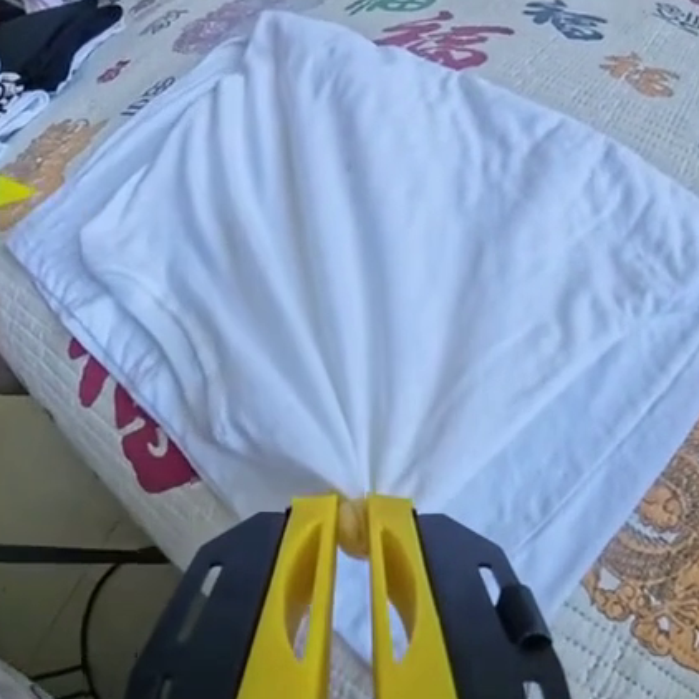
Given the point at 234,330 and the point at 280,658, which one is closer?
the point at 280,658

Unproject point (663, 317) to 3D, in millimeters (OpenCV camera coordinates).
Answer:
(169, -29, 227)

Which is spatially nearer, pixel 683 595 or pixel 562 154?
pixel 683 595

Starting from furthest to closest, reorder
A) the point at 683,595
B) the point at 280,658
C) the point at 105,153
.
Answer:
1. the point at 105,153
2. the point at 683,595
3. the point at 280,658

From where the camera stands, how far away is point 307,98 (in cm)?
36.3

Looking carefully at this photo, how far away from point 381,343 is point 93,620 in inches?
37.93

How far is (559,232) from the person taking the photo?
0.260 metres

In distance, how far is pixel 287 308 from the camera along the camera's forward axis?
26.8cm

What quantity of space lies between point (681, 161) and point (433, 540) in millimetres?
347

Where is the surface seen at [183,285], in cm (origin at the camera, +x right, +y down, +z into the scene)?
(-10.9, -4.7, 30.6)

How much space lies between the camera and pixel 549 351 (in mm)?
228

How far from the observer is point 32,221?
1.338 ft

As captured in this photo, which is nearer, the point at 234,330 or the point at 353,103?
the point at 234,330

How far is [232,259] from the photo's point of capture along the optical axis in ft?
0.993

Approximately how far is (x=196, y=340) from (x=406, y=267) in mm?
130

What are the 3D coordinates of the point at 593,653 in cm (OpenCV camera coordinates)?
(11.3, 12.7, 15.8)

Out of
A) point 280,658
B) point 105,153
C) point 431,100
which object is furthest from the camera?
point 105,153

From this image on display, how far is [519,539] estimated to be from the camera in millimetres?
189

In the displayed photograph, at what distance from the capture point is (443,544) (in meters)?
0.093

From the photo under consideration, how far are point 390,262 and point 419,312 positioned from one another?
0.037 metres

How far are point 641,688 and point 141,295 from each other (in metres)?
0.375

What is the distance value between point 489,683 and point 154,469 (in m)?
0.247

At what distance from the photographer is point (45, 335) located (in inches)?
13.36
